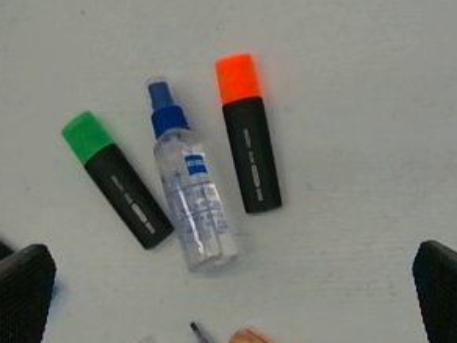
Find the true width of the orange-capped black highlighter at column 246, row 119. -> 25 millimeters
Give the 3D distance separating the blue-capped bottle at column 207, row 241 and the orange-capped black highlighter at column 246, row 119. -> 83 millimeters
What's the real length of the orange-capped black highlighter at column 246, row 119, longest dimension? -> 104 millimeters
